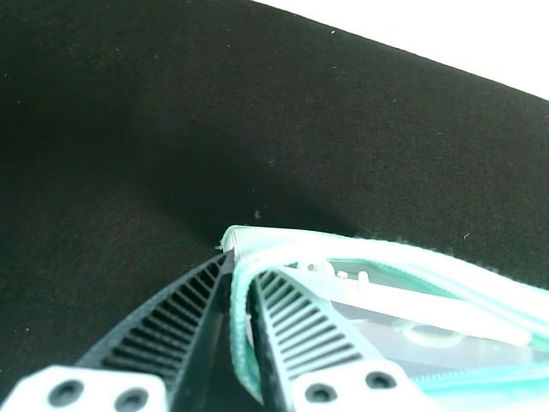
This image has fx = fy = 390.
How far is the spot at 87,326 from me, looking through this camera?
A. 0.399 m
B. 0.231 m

B.

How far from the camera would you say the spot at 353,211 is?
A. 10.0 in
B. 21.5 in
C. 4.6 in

A.

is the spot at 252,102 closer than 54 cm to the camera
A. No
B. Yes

B.

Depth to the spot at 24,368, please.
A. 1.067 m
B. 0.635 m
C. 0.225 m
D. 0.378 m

C.

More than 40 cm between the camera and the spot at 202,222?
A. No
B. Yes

A.

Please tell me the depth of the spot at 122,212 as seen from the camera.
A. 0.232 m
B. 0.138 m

A.

